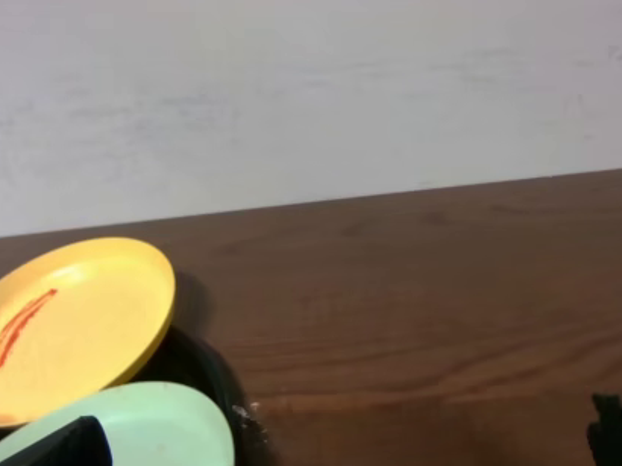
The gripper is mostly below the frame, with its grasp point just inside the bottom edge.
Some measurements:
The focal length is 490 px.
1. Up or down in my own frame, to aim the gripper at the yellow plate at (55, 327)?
down
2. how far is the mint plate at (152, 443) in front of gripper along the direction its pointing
about 15.0 centimetres
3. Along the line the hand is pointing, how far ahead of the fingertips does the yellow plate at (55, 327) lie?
about 26.7 centimetres
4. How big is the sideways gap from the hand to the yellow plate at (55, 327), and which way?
left by 23.0 centimetres
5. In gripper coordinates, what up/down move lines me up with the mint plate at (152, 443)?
down by 14.6 centimetres
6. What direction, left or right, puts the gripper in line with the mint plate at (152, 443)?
left
